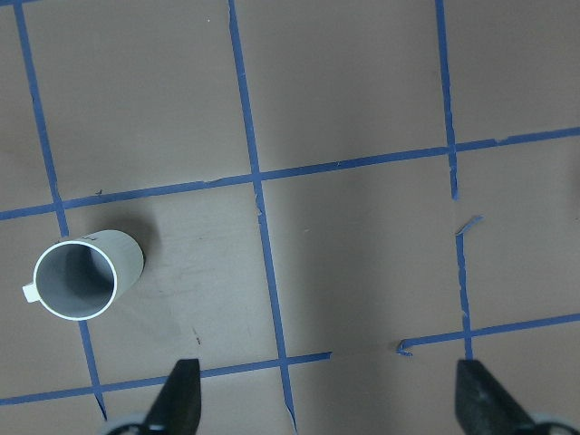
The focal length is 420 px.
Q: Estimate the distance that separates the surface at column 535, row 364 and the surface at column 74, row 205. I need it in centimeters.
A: 62.2 centimeters.
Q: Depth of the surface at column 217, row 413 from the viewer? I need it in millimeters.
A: 548 millimeters.
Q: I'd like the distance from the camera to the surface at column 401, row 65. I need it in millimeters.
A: 500 millimeters.
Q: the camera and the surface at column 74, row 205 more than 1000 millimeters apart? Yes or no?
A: No.
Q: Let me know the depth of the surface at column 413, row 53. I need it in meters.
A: 0.498 meters.
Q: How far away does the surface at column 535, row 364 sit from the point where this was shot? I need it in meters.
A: 0.553 meters.
